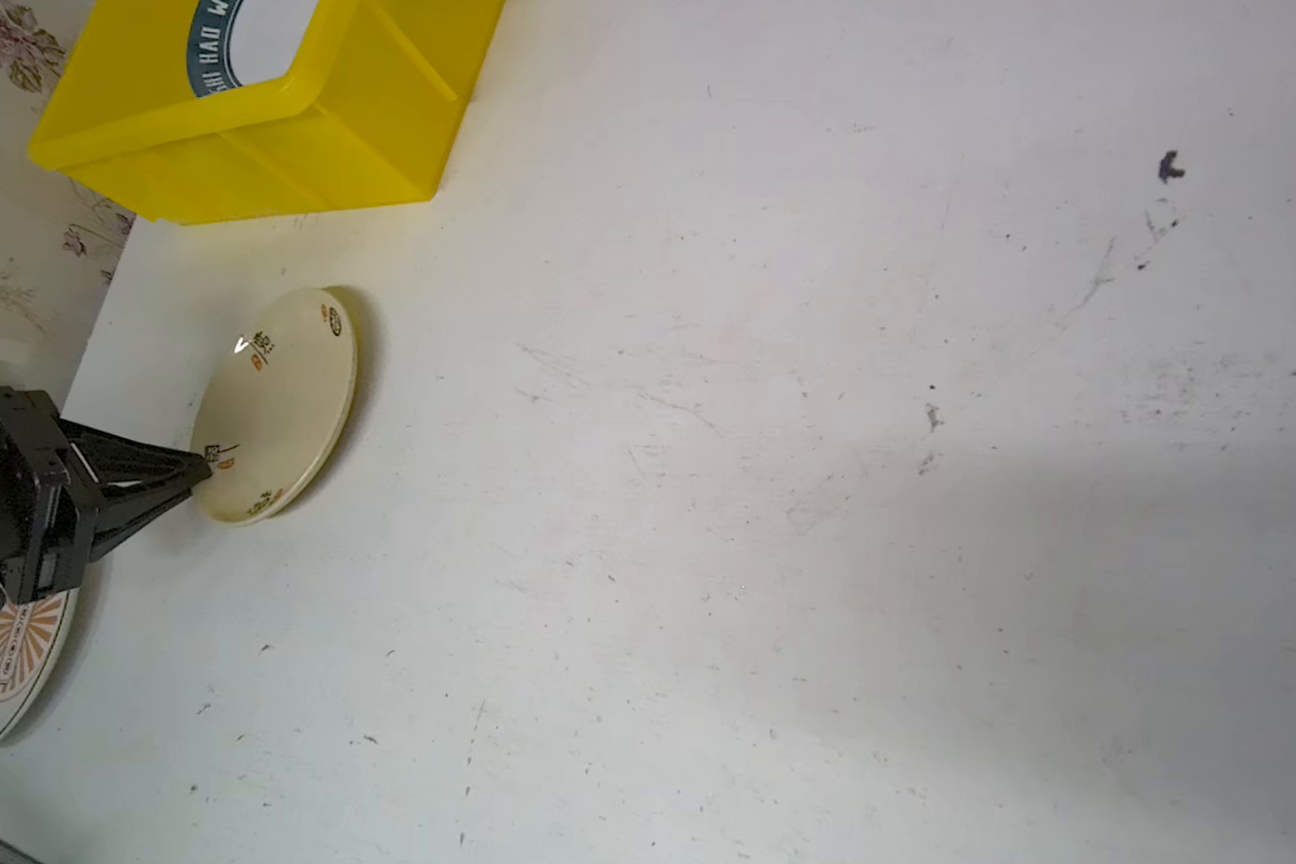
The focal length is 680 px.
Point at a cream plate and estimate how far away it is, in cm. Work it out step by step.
Location: (276, 405)
Endpoints: (218, 521), (331, 294)
Apparent size = √((331 - 218)² + (521 - 294)²) = 254 px
Physical size ≈ 15.5 cm
Depth = focal length · physical size / apparent size = 680 · 15.5 / 254 = 41.5 cm
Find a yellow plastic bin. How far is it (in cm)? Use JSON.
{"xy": [336, 135], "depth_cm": 38.2}
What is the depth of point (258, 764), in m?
0.368
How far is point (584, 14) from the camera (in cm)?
42.2
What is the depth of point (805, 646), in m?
0.257
